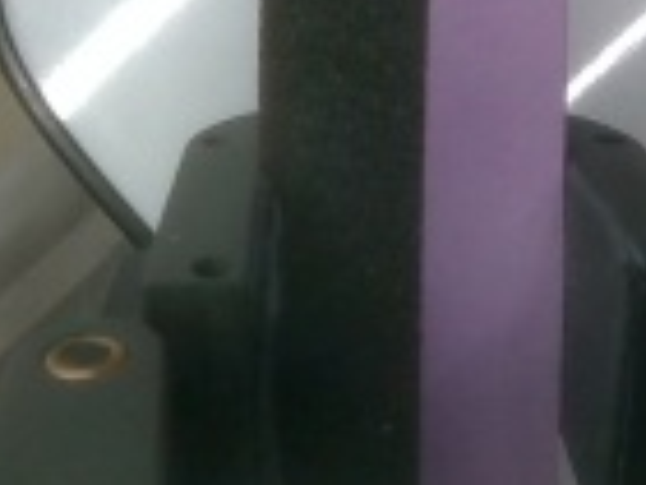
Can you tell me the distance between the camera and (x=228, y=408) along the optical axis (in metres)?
0.08

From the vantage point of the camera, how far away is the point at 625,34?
0.14 metres

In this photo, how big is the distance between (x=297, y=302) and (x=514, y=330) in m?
0.02

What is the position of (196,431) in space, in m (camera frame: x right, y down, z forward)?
(-0.010, 0.014, 0.079)

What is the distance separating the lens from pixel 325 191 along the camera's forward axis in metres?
0.09

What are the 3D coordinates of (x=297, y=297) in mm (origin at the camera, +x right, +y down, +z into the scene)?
(-2, 5, 87)

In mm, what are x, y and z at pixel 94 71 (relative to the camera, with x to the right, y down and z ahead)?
(-32, -24, 140)

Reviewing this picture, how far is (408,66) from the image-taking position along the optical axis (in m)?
0.09

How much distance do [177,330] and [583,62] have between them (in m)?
0.09

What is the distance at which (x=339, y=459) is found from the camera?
0.285 ft

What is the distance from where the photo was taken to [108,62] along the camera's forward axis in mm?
140

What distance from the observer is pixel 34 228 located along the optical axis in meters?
1.79

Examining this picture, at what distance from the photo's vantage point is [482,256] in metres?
0.09

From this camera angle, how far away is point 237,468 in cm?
8.0
